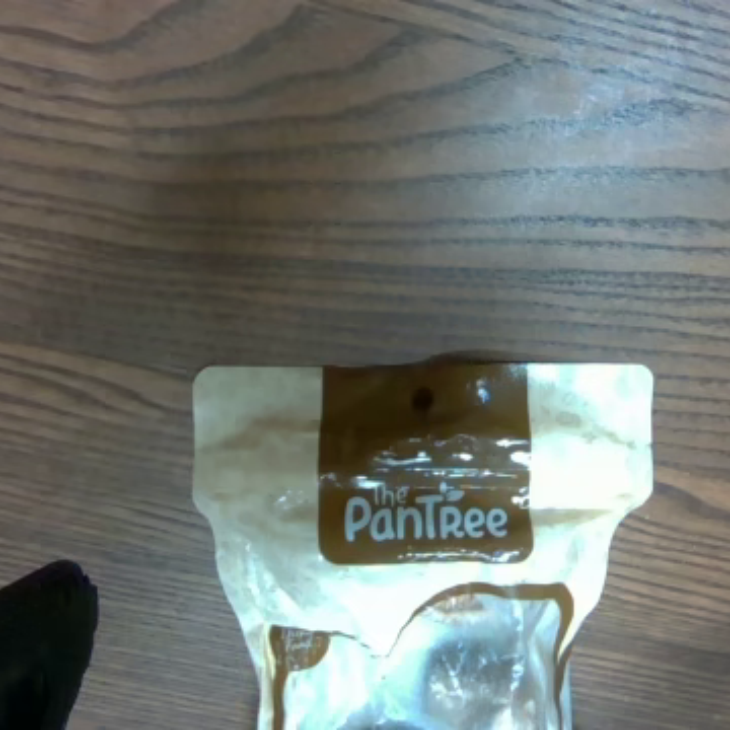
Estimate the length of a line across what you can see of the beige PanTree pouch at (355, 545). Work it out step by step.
Actual size: about 13.7 cm
Edges: (215, 545), (609, 545)
Apparent size = 609 - 215 = 394 px
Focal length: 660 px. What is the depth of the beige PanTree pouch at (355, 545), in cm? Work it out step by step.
Depth = focal length * actual size / apparent size = 660 * 13.7 / 394 = 22.9 cm
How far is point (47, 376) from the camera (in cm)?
22.6
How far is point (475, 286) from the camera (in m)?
0.218
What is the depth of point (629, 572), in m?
0.251
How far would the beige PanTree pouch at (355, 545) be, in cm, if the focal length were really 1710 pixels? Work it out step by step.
Depth = focal length * actual size / apparent size = 1710 * 13.7 / 394 = 59.5 cm
